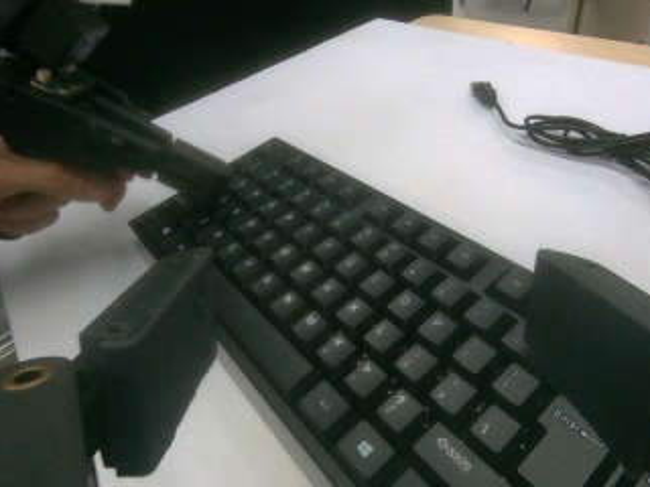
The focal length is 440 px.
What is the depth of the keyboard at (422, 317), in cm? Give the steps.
Real size ≈ 12.7 cm
Endpoints: (284, 425), (501, 257)
Size in the image = √((501 − 284)² + (425 − 257)²) = 274 px
Distance = focal length × real size ÷ size in the image = 440 × 12.7 ÷ 274 = 20.4 cm
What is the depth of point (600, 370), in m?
0.078
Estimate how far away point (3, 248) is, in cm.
32.8
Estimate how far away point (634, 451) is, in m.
0.070
